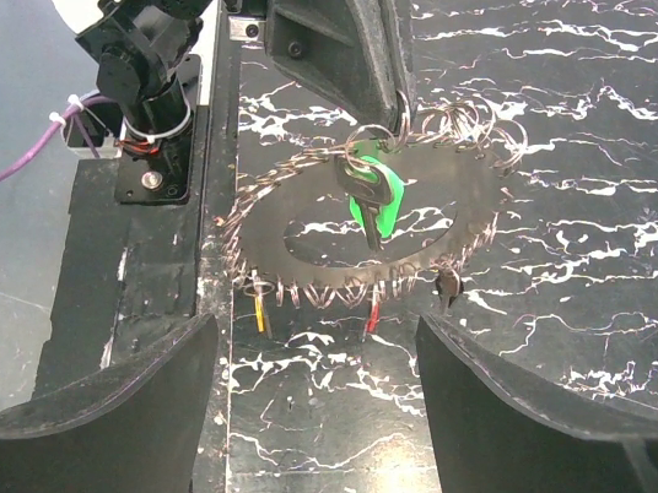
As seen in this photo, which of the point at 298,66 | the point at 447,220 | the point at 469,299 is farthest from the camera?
the point at 447,220

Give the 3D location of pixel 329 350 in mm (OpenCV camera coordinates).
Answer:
(0, 85, 393)

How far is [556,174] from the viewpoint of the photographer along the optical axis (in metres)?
0.487

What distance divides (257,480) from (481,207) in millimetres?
260

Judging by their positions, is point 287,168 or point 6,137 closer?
point 287,168

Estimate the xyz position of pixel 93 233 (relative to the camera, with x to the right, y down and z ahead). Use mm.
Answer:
(-217, -12, 439)

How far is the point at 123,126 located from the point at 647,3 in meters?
0.655

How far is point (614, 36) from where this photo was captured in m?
0.590

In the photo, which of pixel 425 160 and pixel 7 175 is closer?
pixel 425 160

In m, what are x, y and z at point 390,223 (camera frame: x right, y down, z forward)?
(0.025, -0.009, 0.193)

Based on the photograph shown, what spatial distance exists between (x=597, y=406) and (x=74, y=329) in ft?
1.341

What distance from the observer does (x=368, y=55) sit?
16.8 centimetres

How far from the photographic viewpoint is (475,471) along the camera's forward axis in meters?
0.094

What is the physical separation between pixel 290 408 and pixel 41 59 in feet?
1.593

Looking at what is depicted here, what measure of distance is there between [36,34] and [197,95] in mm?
225

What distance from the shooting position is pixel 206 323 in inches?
5.29

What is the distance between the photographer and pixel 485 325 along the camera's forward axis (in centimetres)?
40.8

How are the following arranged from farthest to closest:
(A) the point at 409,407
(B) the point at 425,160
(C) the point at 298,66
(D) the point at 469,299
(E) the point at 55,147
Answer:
(E) the point at 55,147 → (D) the point at 469,299 → (A) the point at 409,407 → (C) the point at 298,66 → (B) the point at 425,160

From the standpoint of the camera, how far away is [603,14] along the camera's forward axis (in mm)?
609

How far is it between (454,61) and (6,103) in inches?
19.59

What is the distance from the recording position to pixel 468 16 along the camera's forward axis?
1.962ft

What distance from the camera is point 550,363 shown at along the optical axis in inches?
15.50
